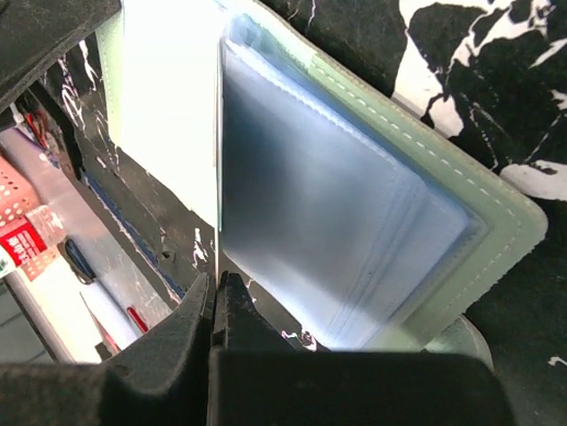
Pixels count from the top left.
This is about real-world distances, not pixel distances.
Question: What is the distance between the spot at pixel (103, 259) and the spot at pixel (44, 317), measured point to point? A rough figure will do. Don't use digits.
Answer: one hundred seventy-five centimetres

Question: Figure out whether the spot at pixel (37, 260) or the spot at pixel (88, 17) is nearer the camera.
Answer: the spot at pixel (88, 17)

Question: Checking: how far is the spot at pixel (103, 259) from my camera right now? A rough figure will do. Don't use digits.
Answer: fifty-five centimetres

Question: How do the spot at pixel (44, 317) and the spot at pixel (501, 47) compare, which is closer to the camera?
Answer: the spot at pixel (501, 47)

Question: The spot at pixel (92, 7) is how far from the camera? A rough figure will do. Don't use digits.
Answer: sixteen centimetres

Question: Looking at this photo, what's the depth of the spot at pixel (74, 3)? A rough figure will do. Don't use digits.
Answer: fifteen centimetres

